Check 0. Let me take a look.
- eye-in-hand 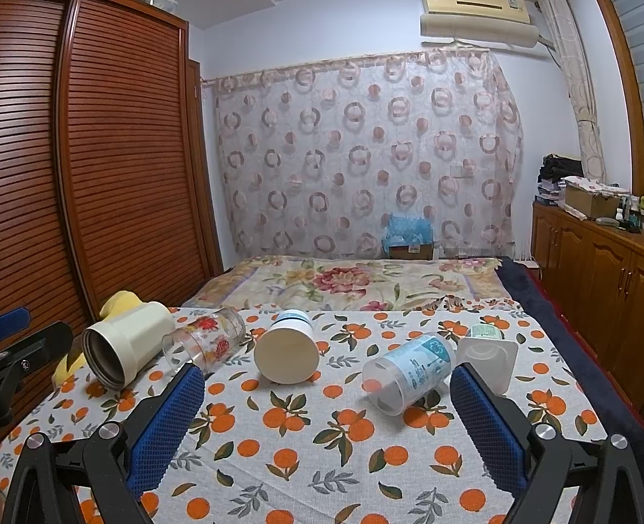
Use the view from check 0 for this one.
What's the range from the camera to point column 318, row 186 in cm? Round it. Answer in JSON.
{"value_cm": 220}
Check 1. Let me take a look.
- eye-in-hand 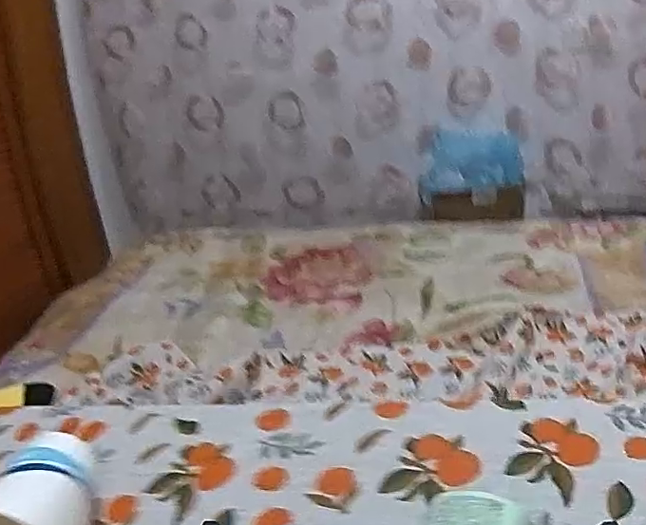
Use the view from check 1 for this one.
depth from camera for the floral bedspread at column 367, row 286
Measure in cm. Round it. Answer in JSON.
{"value_cm": 116}
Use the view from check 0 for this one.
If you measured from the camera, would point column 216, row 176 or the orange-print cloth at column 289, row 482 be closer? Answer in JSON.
{"value": "orange-print cloth at column 289, row 482"}
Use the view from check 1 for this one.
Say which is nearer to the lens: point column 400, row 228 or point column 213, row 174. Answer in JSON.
{"value": "point column 400, row 228"}
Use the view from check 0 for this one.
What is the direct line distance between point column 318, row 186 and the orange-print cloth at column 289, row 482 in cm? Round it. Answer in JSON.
{"value_cm": 213}
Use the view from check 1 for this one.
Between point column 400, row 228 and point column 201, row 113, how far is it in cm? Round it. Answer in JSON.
{"value_cm": 111}
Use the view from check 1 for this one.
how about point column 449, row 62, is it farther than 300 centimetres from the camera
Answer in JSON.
{"value": false}
